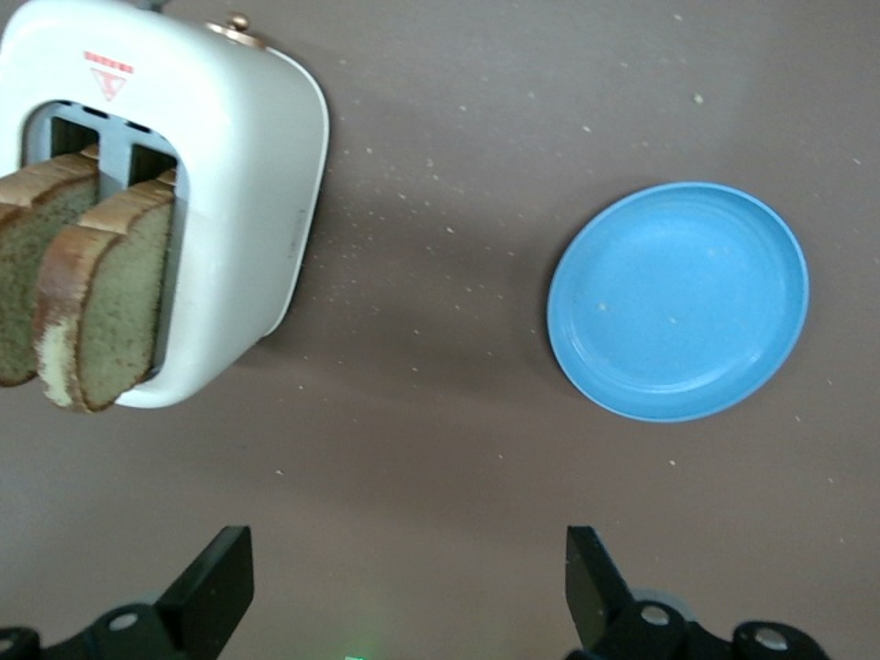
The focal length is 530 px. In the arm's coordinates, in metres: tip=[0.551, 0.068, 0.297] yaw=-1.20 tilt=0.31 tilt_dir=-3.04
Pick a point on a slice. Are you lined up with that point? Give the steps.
Slice: pixel (99, 285)
Spot straight below the gripper: (461, 271)
Error right in the picture ≈ -0.148 m
Error up in the picture ≈ 0.055 m, after correcting for the viewing angle (in raw pixels, the point is below the landing spot)
Picture right, in the arm's axes = (cos(yaw), sin(yaw)) = (cos(-1.20), sin(-1.20)) = (0.362, -0.932)
Picture up, in the arm's axes = (-sin(yaw), cos(yaw)) = (0.932, 0.362)
Move = error right * picture right + error up * picture up = -0.148 * (0.362, -0.932) + 0.055 * (0.932, 0.362) = (-0.002, 0.158) m
New position = tip + move = (0.551, 0.068) + (-0.002, 0.158) = (0.549, 0.226) m
Distance to move = sqrt((-0.002)^2 + 0.158^2) = 0.158 m
Lined up (within 0.02 m)? 0.158 >= 0.02, so no
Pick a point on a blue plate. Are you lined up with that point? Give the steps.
Blue plate: pixel (677, 308)
Spot straight below the gripper: (461, 271)
Error right in the picture ≈ 0.177 m
Error up in the picture ≈ -0.029 m
Picture right, in the arm's axes = (cos(yaw), sin(yaw)) = (cos(-1.20), sin(-1.20)) = (0.362, -0.932)
Picture up, in the arm's axes = (-sin(yaw), cos(yaw)) = (0.932, 0.362)
Move = error right * picture right + error up * picture up = 0.177 * (0.362, -0.932) + (-0.029) * (0.932, 0.362) = (0.037, -0.175) m
New position = tip + move = (0.551, 0.068) + (0.037, -0.175) = (0.588, -0.107) m
Distance to move = sqrt(0.037^2 + (-0.175)^2) = 0.179 m
Lined up (within 0.02 m)? 0.179 >= 0.02, so no
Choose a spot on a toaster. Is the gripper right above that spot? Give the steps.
Toaster: pixel (197, 99)
Spot straight below the gripper: (461, 271)
Error right in the picture ≈ -0.119 m
Error up in the picture ≈ 0.131 m
Picture right, in the arm's axes = (cos(yaw), sin(yaw)) = (cos(-1.20), sin(-1.20)) = (0.362, -0.932)
Picture up, in the arm's axes = (-sin(yaw), cos(yaw)) = (0.932, 0.362)
Move = error right * picture right + error up * picture up = -0.119 * (0.362, -0.932) + 0.131 * (0.932, 0.362) = (0.079, 0.158) m
New position = tip + move = (0.551, 0.068) + (0.079, 0.158) = (0.630, 0.226) m
Distance to move = sqrt(0.079^2 + 0.158^2) = 0.177 m
Lined up (within 0.02 m)? 0.177 >= 0.02, so no
